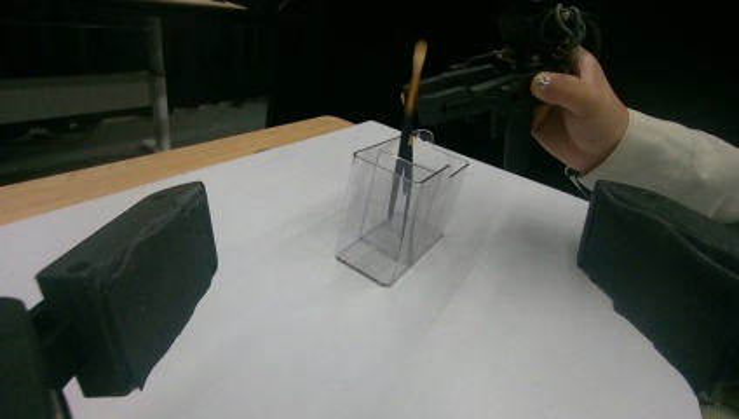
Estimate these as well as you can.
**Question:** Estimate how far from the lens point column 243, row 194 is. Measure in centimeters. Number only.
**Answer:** 41.0

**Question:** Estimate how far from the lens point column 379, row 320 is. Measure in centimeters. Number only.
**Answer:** 29.0

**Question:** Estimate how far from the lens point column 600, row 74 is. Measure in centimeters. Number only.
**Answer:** 31.4

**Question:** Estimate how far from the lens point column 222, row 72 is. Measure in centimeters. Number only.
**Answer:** 244.2

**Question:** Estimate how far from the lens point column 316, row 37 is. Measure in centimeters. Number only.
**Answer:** 138.7

